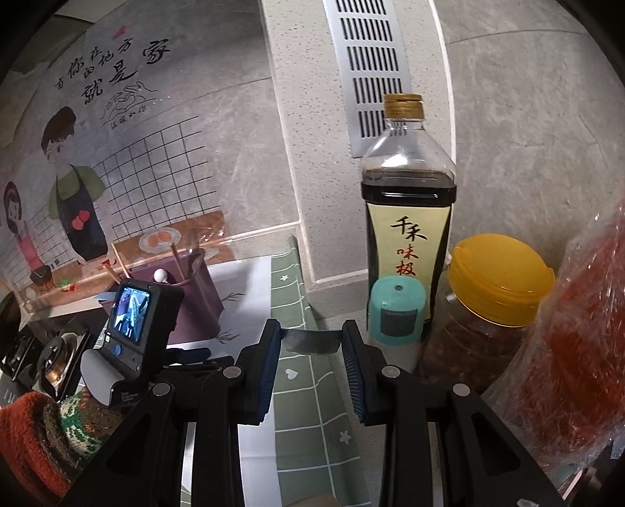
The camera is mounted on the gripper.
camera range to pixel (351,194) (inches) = 10.0
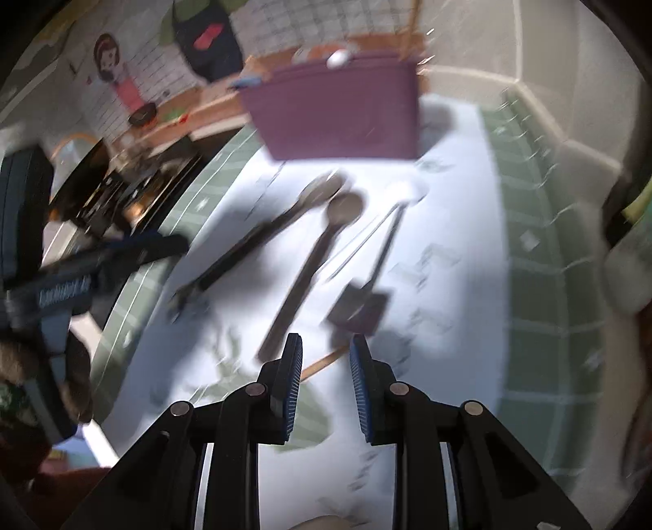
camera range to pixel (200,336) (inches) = 7.2
